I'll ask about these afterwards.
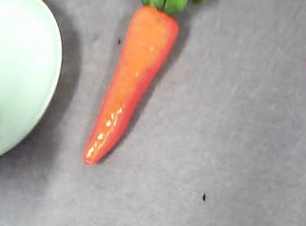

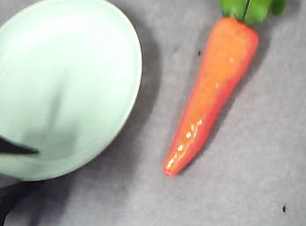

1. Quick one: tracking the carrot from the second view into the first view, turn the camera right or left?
left
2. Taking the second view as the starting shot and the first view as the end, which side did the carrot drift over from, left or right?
right
